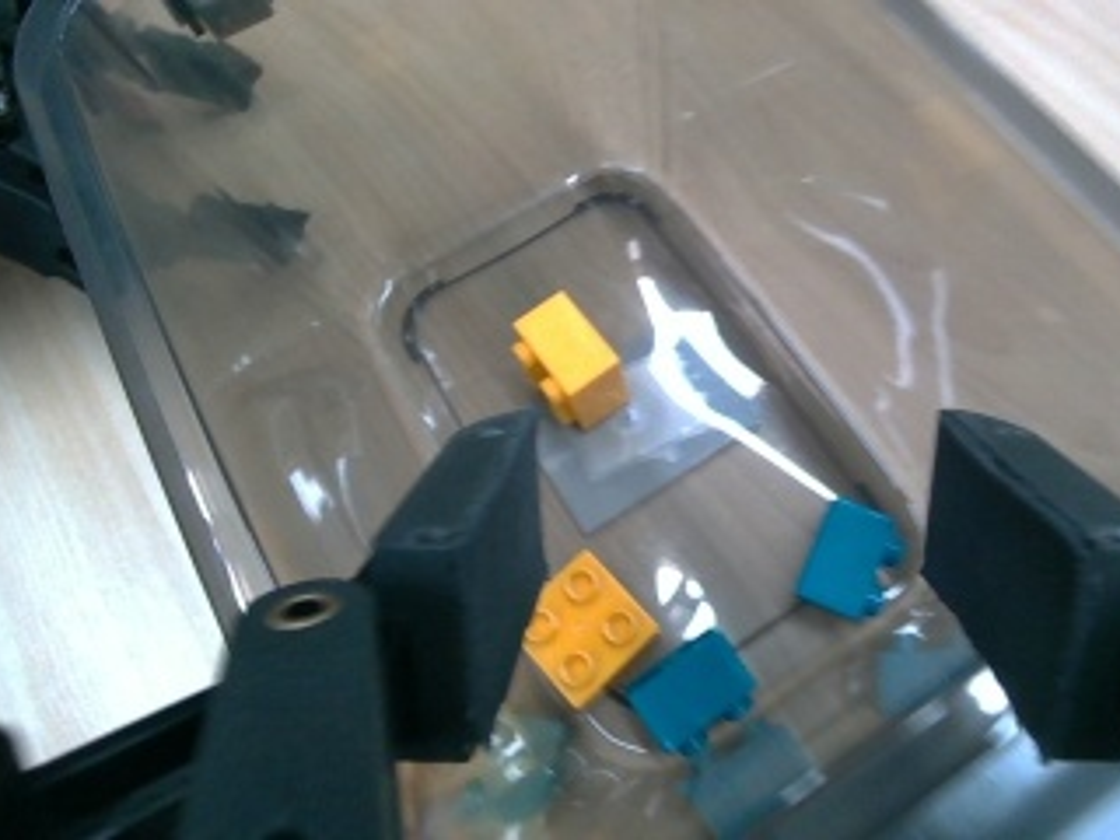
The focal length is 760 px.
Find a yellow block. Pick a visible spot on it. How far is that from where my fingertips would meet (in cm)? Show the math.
Where the fingertips would meet: at (733, 463), depth: about 11.2 cm
Yellow block: at (589, 631), depth: about 21.0 cm
Ahead = object depth - fingertip depth = 21.0 - 11.2 = 9.8 cm
Right of the fingertips: about -3.2 cm
Down from the fingertips: about 5.2 cm
Straight-line distance = sqrt(ahead^2 + right^2 + down^2) = sqrt(9.8^2 + (-3.2)^2 + 5.2^2) = 11.5 cm
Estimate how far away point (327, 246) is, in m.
0.293
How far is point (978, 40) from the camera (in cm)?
31.1
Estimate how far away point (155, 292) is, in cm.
13.7
